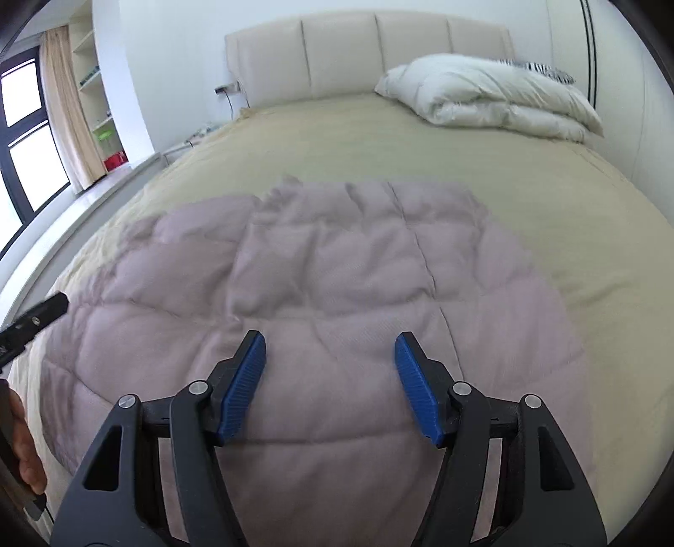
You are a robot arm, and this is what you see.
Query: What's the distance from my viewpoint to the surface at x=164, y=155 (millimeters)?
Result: ~1499 mm
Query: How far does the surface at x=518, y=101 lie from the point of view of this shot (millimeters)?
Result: ~517 mm
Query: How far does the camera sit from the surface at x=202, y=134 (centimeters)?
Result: ~153.2 cm
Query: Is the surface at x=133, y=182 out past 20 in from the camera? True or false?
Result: true
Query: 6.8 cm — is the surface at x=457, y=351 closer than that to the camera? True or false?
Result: false
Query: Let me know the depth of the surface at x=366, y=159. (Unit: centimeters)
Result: ~47.1 cm
